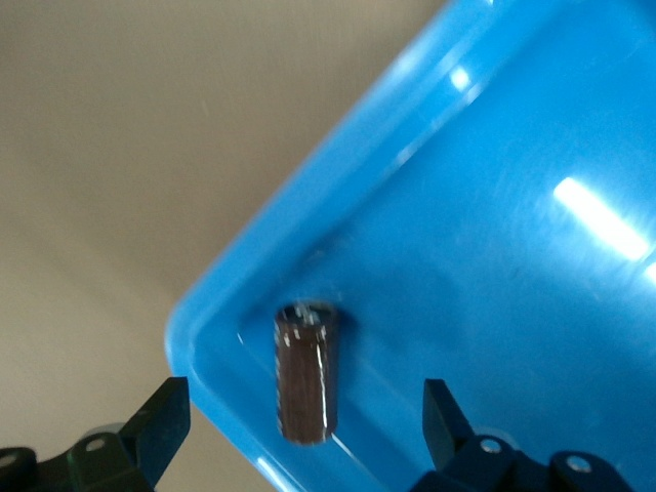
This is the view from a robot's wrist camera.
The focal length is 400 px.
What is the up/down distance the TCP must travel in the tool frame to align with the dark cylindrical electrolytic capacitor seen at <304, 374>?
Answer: The dark cylindrical electrolytic capacitor seen at <304, 374> is 1.1 centimeters up.
